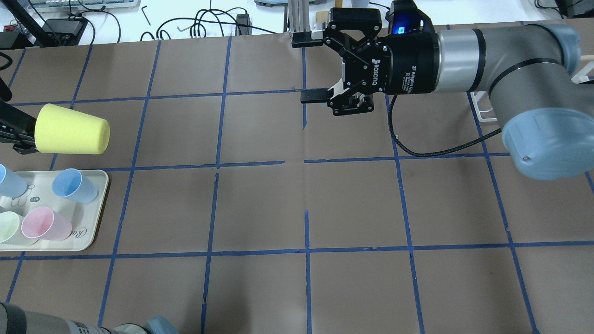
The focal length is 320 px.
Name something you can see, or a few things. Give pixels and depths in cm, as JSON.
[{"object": "pink plastic cup", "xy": [44, 223], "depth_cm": 81.0}, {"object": "cream white plastic cup", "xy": [11, 233], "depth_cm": 77.2}]
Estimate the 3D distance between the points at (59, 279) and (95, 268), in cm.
9.1
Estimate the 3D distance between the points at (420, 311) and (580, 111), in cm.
56.1
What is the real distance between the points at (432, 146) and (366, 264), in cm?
36.9
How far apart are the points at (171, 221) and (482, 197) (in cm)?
79.4
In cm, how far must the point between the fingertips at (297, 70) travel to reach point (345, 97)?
7.5
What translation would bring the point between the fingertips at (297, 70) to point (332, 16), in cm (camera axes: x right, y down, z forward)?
3.9, -3.9, -6.8
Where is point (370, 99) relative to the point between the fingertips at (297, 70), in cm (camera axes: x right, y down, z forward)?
10.3, 3.4, 2.8
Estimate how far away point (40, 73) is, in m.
1.08
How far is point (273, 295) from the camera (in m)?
0.75
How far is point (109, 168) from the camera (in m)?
0.91
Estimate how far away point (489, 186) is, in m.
0.83
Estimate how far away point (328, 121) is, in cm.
93.6
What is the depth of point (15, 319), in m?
0.33
